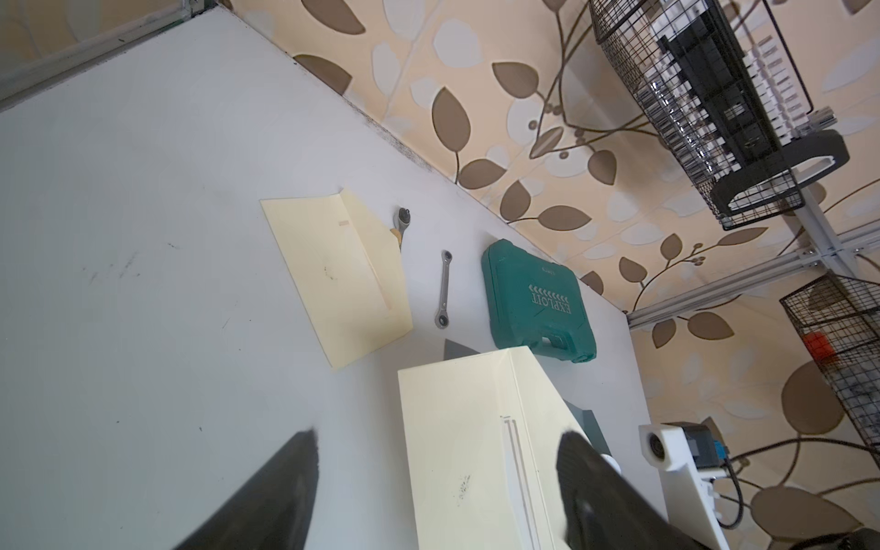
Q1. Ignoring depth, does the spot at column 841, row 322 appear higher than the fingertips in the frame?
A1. yes

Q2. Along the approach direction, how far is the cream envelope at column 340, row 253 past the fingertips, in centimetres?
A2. 32.7 centimetres

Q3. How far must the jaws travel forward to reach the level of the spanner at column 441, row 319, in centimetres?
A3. 33.3 centimetres

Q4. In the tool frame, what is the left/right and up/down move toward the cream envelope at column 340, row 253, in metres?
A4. 0.135 metres left / 0.079 metres down

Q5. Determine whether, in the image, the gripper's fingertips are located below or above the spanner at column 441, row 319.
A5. below

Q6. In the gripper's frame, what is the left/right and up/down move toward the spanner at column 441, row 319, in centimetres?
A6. 0.4 centimetres right / 18.6 centimetres down

